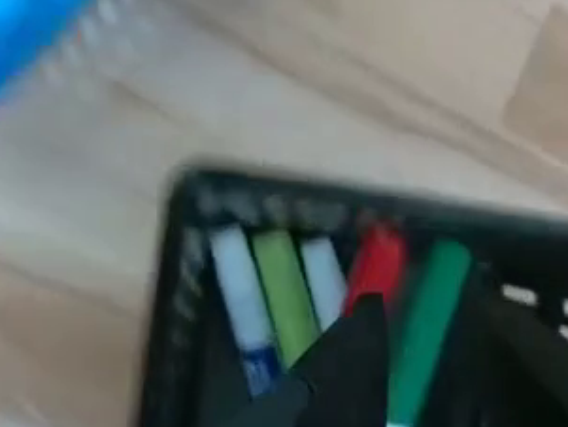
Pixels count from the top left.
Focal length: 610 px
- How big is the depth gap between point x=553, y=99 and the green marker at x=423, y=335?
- 4.0cm
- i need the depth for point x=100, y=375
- 17.0cm
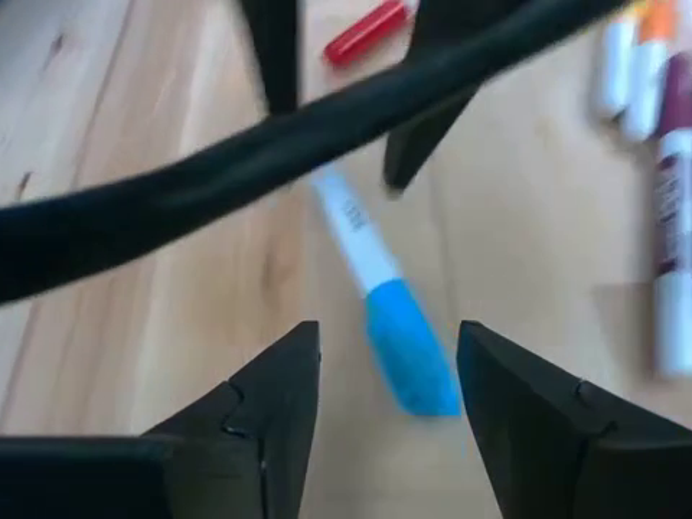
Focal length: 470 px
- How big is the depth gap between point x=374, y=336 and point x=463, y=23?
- 2.7cm
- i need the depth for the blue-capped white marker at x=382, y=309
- 12.5cm
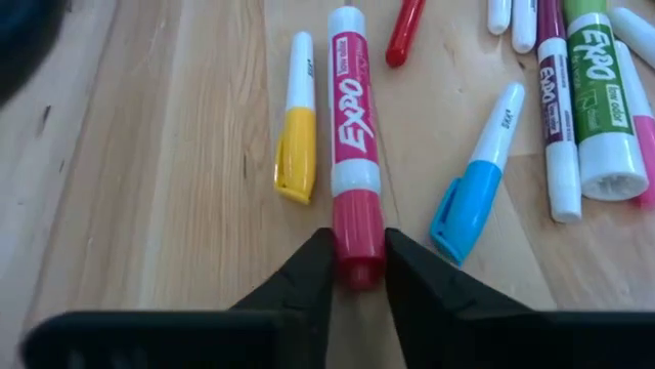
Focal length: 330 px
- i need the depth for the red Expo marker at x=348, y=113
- 11.8cm
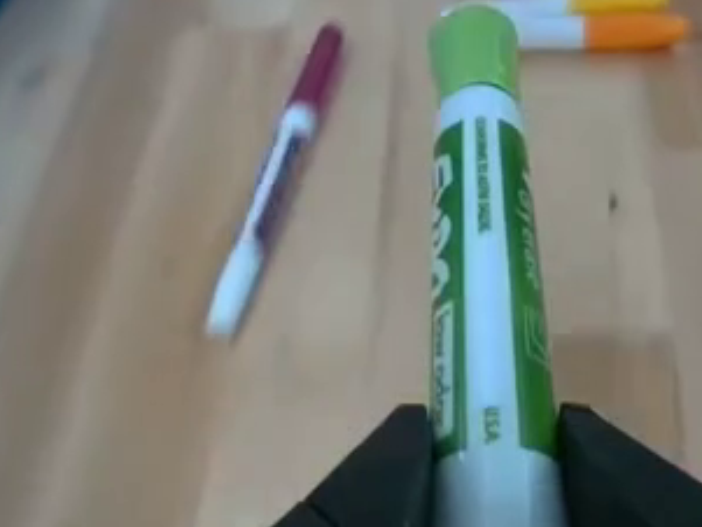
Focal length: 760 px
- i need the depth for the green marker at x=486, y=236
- 11.1cm
